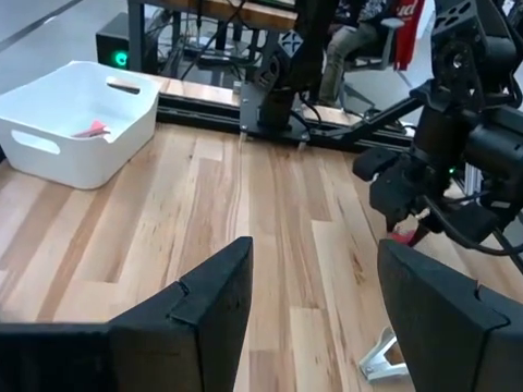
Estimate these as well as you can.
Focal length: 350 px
Q1. how wide the white bin @ <49, 109> is, in inches? Number only.
A1. 8.5

Q2. Camera-to-white bin @ <49, 109> range, in inches? Number only.
A2. 19.6

